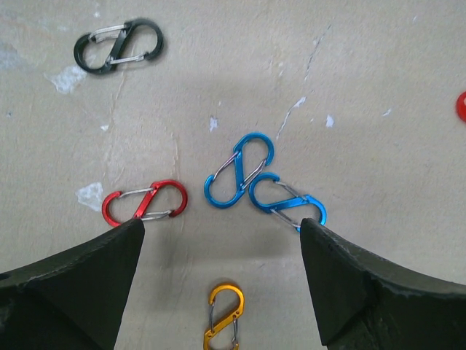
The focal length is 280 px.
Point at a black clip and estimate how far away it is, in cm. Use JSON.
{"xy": [113, 60], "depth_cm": 16.0}
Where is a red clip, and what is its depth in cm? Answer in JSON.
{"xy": [156, 186], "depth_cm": 16.7}
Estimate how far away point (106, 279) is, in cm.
10.5
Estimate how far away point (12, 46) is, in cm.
16.1
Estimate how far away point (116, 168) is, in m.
0.169
